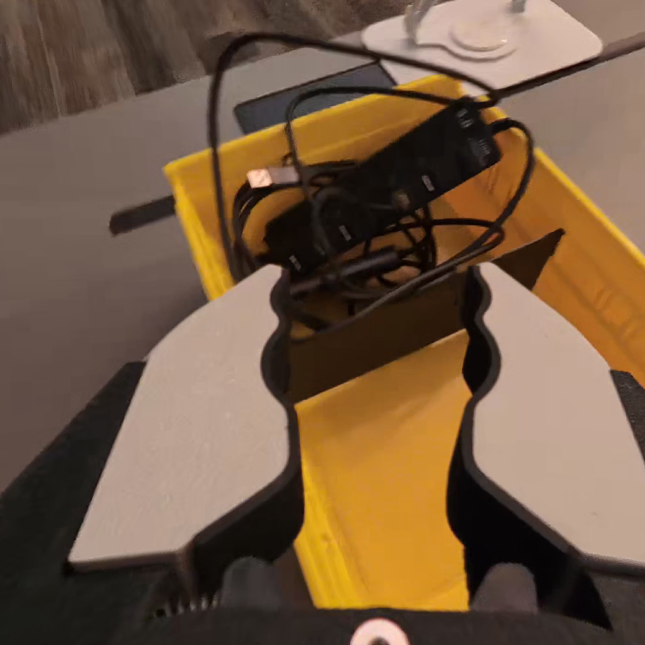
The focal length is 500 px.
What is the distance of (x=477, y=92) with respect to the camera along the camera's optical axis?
472mm

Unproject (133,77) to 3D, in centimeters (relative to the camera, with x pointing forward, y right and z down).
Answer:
(183.3, -64.8, -86.8)

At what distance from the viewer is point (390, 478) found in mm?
307

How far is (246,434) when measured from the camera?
0.264ft

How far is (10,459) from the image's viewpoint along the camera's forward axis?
355mm

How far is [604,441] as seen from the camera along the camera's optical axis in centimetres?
7.3

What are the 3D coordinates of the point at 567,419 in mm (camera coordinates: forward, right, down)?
(77, 40, 16)

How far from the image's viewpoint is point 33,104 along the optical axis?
182.3cm

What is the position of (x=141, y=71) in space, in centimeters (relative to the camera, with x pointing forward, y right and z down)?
(184.7, -62.6, -89.7)

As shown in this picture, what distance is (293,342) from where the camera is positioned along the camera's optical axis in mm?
268

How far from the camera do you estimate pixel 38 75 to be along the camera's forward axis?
1.91 m

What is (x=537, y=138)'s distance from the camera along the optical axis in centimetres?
43.6
